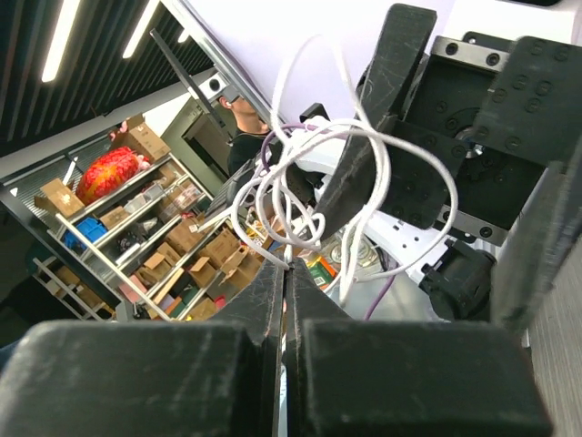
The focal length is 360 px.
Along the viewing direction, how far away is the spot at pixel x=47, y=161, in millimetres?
3717 millimetres, roughly.
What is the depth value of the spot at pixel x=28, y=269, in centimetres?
About 384.9 centimetres.
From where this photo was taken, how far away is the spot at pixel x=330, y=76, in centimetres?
It's about 69.3 centimetres away.
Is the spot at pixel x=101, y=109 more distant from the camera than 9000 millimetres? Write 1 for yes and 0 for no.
0
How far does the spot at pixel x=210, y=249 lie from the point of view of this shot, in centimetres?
It's 382.1 centimetres away.
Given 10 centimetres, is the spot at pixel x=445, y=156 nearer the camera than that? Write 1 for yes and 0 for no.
0
